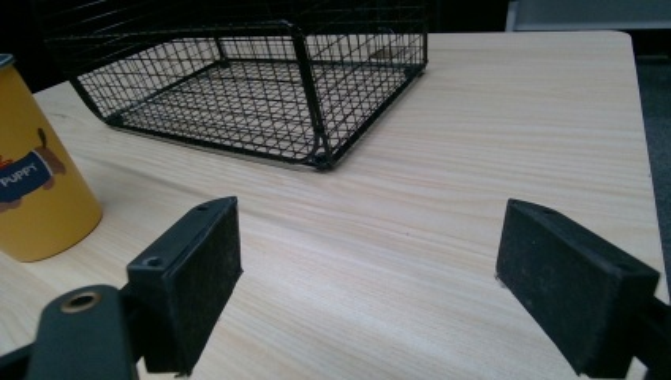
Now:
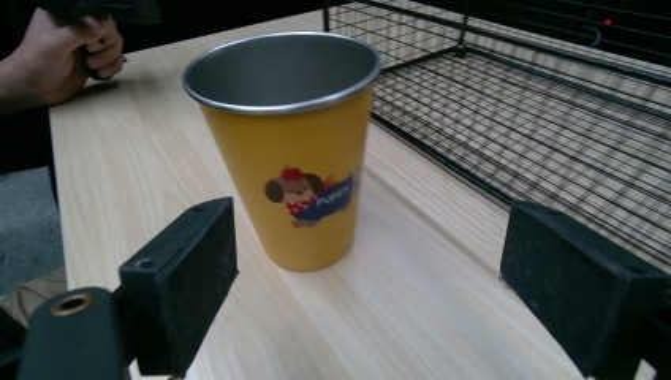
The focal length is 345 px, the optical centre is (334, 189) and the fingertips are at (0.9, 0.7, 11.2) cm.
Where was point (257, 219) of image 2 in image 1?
out of view
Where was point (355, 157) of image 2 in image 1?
[29, 137]
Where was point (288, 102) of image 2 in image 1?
out of view
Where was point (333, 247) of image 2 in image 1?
[71, 227]
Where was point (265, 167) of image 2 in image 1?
out of view
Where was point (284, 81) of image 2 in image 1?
out of view
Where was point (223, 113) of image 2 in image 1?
out of view
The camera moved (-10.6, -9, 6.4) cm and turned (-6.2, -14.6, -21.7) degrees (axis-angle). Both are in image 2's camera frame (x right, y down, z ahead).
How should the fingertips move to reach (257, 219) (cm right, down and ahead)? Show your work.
In image 1: out of view, so can't triangulate
Estimated depth ≈ 18.0 cm
Right of the camera = (x - centre x) · depth / focal length = (257 - 334) · 18.0 / 345 = -4.0 cm
Down from the camera = (y - centre y) · depth / focal length = (219 - 189) · 18.0 / 345 = 1.6 cm
From the fingertips = (right, down, depth) - fingertips = (-4.0, 1.6, 18.0) - (0.9, 0.7, 11.2) = (-4.9, 0.9, 6.8) cm
If I closed now, would that point be between the fingertips? no
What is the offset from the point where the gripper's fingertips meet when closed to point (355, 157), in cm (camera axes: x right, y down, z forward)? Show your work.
In image 1: (29, 137)
Lens distortion: small
Corrected for the turn = (29, 137) rotated by (6.2, 14.6, 21.7) degrees = (190, 28)
Parallax in x = 190 - 355 = -165 px
Pixels from centre = 190 - 334 = -144 px
Depth = (focal length · move right - pixels from centre · move ahead) / parallax = (345 · (-10.6) - (-144) · 6.4) / (-165) = (-3657 - (-921.6)) / (-165) = -2735.4 / (-165) = 16.6 cm
Right of the camera = (x - centre x) · depth / focal length = (355 - 334) · 16.6 / 345 = 1.0 cm
Down from the camera = (y - centre y) · depth / focal length = (157 - 189) · 16.6 / 345 = -1.5 cm
From the fingertips = (right, down, depth) - fingertips = (1.0, -1.5, 16.6) - (0.9, 0.7, 11.2) = (0.1, -2.2, 5.4) cm
If I closed now, would that point be between the fingertips? no
